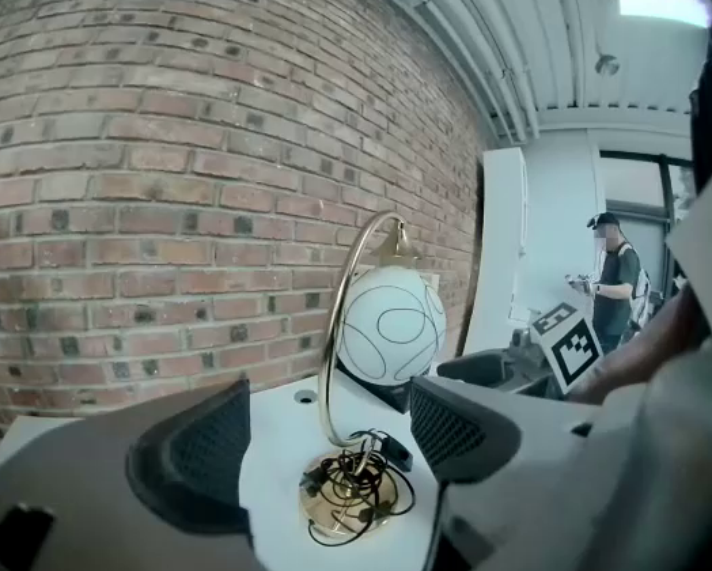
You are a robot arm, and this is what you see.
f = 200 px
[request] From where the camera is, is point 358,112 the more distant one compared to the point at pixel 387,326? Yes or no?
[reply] Yes.
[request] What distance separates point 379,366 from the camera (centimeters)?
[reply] 18.7
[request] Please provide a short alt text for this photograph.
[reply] A gripper's view of a table lamp with a round shade standing on a surface beside a masonry wall.
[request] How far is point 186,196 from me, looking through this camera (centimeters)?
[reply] 28.2
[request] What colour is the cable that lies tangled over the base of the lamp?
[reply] The cable is black.
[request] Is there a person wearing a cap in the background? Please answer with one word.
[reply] Yes
